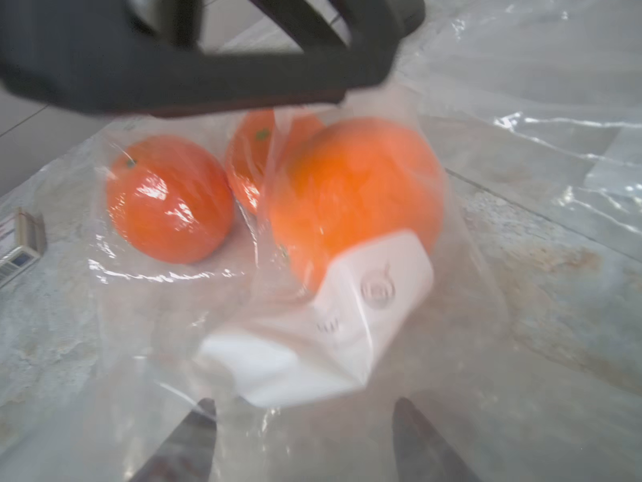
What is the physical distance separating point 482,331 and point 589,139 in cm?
14.0

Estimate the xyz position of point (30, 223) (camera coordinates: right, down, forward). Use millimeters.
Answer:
(-334, -19, 290)

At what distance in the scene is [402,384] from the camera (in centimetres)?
12.4

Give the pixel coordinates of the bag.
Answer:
(305, 330)

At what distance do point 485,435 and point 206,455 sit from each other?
105 mm

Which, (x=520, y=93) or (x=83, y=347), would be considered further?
(x=520, y=93)

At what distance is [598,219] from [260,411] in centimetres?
19.5

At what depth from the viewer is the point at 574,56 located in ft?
0.755

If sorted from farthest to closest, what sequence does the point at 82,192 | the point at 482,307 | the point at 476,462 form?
the point at 82,192
the point at 482,307
the point at 476,462

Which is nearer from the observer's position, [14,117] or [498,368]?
[498,368]

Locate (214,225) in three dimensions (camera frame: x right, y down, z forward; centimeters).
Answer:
(-7.0, -0.9, 17.2)

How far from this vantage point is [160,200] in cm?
15.3

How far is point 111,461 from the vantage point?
13.1cm

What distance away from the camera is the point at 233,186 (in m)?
0.140

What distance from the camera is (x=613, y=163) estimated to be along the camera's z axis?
0.164 meters

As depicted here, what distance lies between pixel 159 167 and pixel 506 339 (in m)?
0.198

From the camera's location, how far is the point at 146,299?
0.627 feet

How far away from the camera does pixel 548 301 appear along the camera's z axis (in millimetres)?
131
